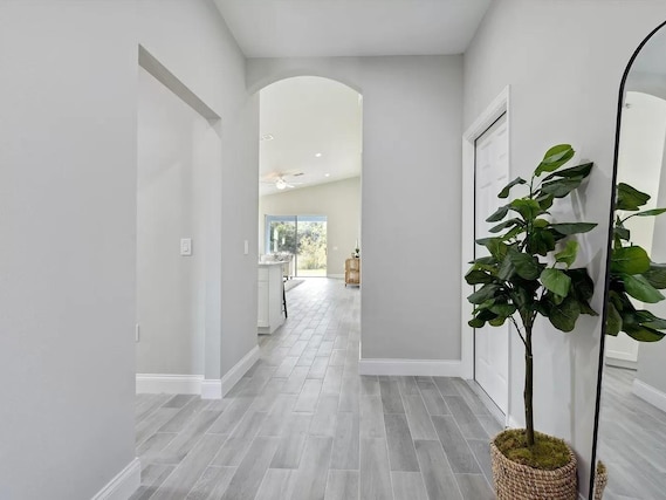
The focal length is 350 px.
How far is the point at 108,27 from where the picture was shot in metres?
1.44

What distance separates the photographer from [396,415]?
2.37m

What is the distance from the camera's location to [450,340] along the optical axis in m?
3.10

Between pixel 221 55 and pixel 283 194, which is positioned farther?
pixel 283 194

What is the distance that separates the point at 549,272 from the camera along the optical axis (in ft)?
3.92

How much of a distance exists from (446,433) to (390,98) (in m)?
2.74

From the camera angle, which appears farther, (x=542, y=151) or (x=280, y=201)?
(x=280, y=201)

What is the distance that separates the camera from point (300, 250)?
42.2 ft

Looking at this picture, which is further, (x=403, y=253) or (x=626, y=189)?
(x=403, y=253)

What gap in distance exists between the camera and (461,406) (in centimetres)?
249

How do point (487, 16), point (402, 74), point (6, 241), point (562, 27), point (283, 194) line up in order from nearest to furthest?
1. point (6, 241)
2. point (562, 27)
3. point (487, 16)
4. point (402, 74)
5. point (283, 194)

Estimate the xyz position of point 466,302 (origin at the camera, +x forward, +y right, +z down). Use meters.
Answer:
(2.96, 1.16, 0.46)

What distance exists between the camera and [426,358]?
10.2 feet

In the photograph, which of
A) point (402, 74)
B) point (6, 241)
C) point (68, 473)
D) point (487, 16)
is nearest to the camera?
point (6, 241)

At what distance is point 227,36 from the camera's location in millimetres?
2806

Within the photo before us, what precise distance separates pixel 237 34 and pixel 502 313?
2.94 metres

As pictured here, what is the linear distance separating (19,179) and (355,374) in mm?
2723

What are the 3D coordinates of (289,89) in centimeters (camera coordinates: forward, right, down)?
(471, -58, -217)

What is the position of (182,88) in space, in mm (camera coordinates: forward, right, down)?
(2178, -930, -1000)

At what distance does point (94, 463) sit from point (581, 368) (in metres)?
2.00

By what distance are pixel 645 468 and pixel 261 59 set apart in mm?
3673

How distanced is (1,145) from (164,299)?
196 cm

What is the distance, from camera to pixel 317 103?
5.35 metres
